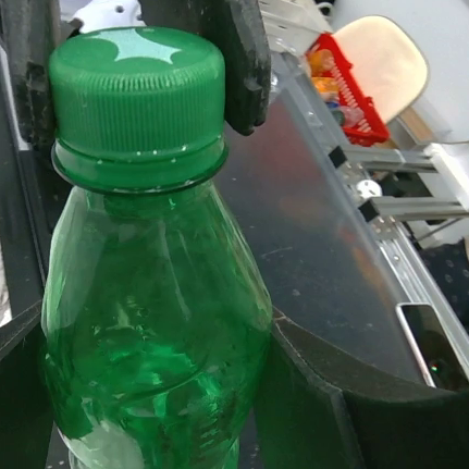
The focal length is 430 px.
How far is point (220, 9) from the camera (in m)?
0.066
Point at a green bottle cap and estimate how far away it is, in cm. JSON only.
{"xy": [138, 93], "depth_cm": 6.2}
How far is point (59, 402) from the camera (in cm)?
10.3
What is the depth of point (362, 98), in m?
1.236
